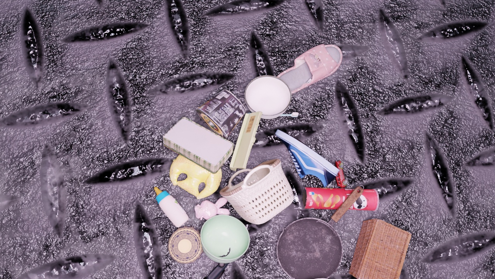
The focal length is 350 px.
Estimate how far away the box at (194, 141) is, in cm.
111.7
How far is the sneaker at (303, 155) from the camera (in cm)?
115.3
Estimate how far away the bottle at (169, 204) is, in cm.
110.8
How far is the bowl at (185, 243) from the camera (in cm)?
108.1
